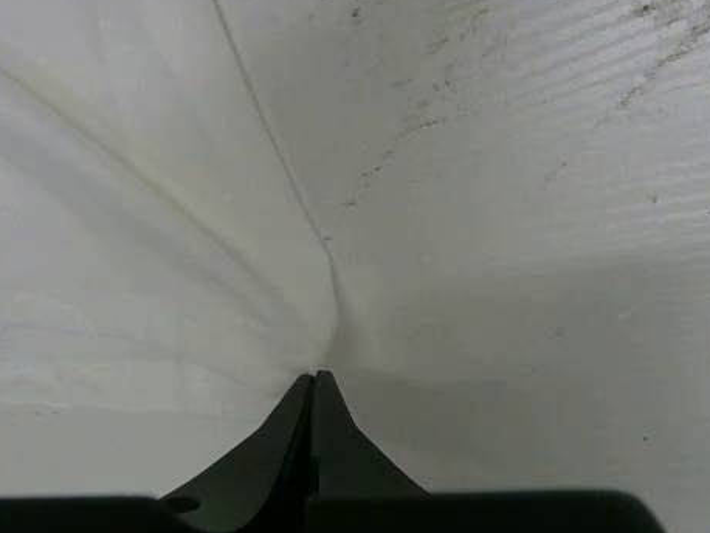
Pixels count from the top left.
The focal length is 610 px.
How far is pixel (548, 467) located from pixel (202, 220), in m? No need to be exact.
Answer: I'd say 0.12m.
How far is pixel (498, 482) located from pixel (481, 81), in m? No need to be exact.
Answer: I'd say 0.10m.
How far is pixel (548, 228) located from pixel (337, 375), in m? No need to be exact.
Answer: I'd say 0.07m.
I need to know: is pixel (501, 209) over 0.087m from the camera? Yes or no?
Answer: Yes.
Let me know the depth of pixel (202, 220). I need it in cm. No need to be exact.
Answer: It's about 19cm away.
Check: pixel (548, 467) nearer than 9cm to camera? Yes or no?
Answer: No.
